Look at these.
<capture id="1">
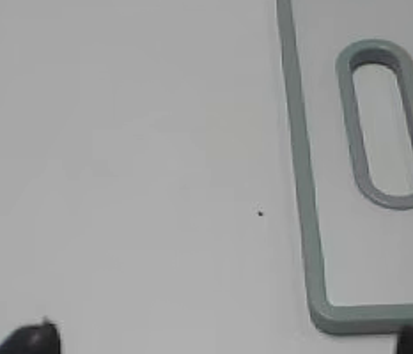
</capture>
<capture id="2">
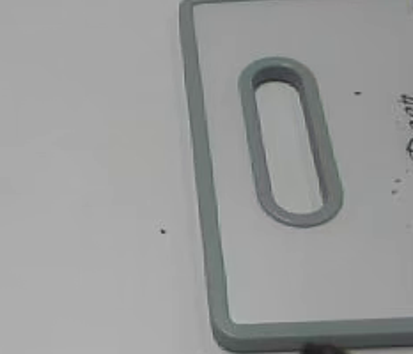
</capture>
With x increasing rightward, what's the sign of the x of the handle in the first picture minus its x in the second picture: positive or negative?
positive

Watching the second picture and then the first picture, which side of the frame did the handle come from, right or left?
left

